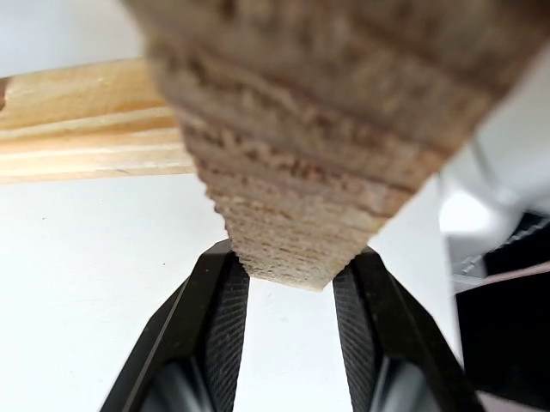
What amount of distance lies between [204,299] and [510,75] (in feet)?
0.21

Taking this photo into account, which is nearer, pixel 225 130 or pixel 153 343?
pixel 225 130

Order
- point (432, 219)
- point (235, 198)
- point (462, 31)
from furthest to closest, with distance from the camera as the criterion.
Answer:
point (432, 219) → point (235, 198) → point (462, 31)

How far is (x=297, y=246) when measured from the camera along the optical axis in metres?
0.07

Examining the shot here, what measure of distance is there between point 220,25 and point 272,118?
1.2 centimetres

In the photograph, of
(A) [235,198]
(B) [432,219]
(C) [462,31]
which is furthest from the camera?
(B) [432,219]

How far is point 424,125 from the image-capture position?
3.3cm

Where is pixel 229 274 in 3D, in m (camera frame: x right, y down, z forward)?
(-0.014, 0.014, 0.069)

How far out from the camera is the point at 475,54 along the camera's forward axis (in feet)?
0.09

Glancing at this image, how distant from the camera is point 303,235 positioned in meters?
0.06

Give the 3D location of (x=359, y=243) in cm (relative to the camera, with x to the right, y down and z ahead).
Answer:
(1.8, 0.5, 6.0)

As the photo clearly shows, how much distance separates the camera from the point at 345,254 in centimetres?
6.6

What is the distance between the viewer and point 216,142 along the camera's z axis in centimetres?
4.0

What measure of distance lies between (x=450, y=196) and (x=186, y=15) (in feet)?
0.78

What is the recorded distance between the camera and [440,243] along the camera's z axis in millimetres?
201

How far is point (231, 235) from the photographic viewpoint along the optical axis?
0.06m

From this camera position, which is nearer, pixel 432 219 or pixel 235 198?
pixel 235 198

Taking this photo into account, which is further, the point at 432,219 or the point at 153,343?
the point at 432,219

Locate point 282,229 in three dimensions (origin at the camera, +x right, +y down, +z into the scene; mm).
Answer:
(0, 2, 59)

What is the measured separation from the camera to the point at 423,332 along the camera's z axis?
0.06m
